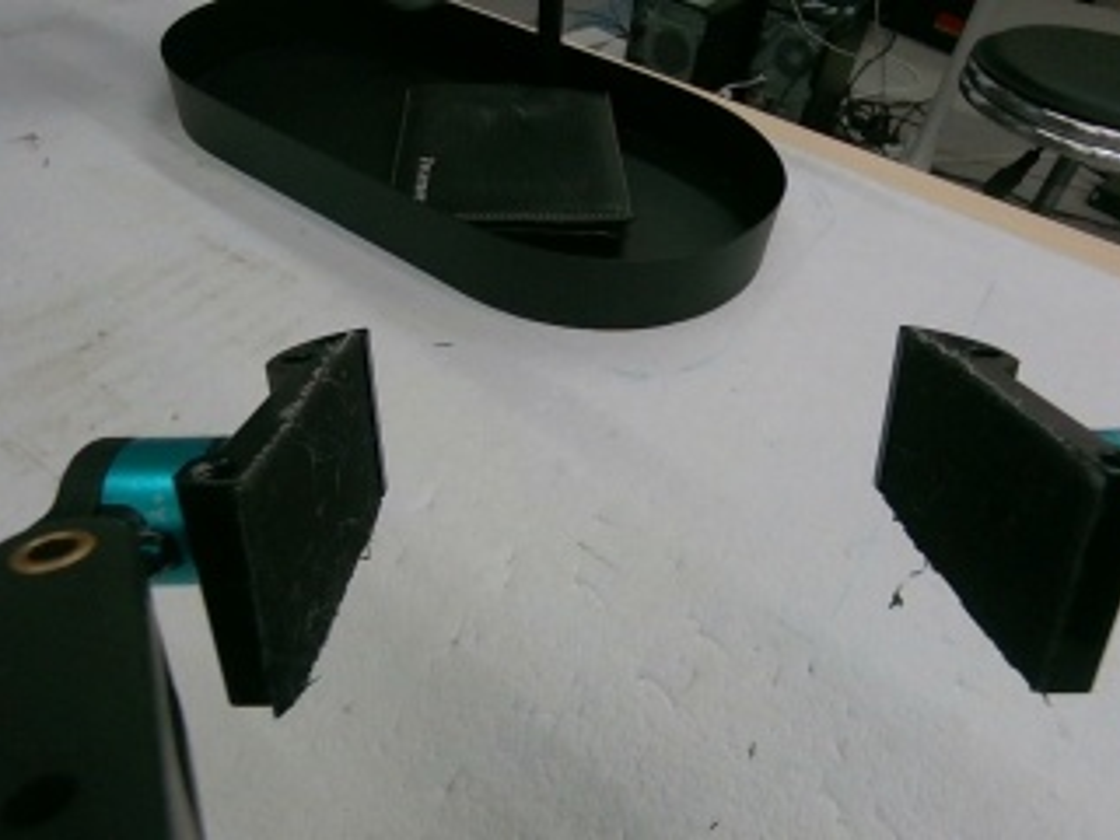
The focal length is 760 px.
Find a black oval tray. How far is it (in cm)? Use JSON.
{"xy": [295, 75], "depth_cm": 38.7}
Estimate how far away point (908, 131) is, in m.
1.868
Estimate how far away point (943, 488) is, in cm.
9.6
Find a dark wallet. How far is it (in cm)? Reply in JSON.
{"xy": [505, 148], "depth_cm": 31.9}
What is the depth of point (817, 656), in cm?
18.8
